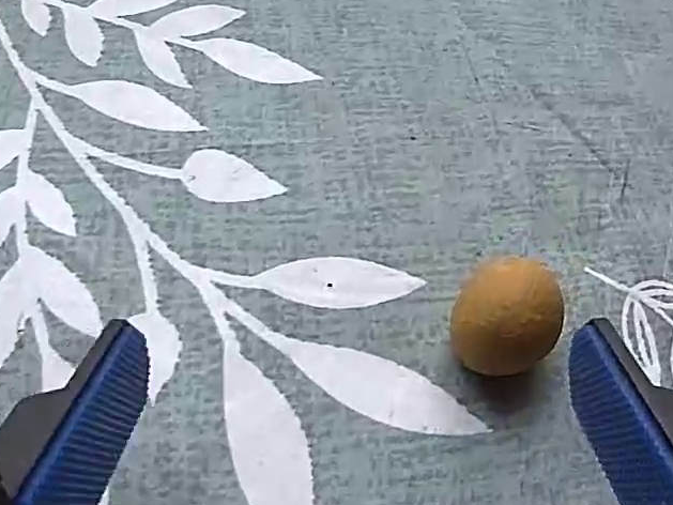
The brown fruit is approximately 1 in in width.
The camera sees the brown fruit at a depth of 6 in.
